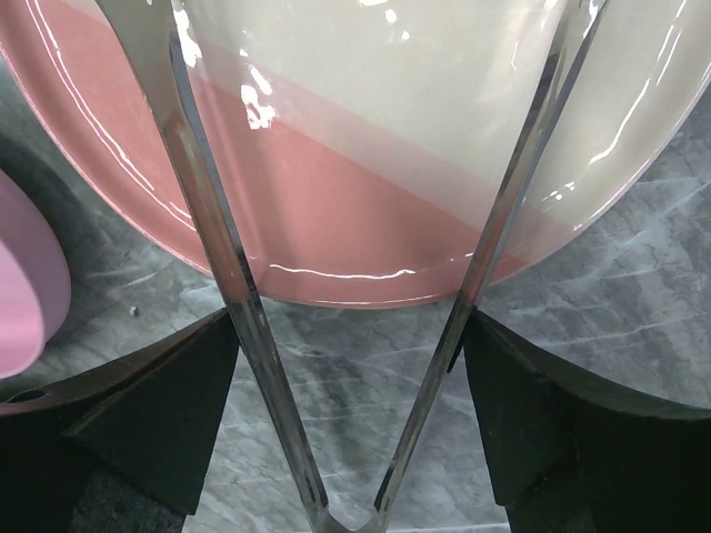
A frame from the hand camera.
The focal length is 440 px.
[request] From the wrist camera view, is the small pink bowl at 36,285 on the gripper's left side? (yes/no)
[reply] Yes
